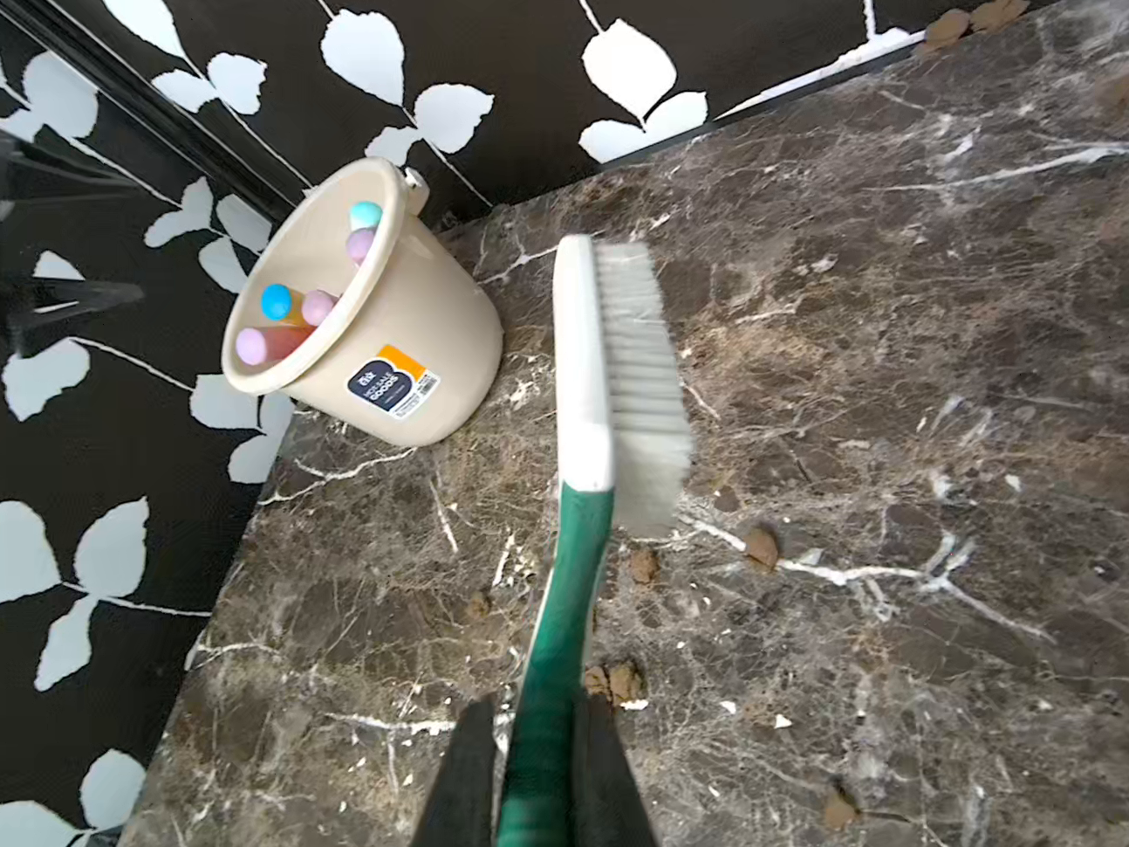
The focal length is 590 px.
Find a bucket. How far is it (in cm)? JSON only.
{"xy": [400, 357], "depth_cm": 46.9}
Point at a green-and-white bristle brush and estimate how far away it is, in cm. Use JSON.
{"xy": [626, 444], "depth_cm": 11.7}
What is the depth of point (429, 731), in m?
0.435
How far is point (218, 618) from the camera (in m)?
0.669
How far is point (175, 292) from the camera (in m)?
0.742
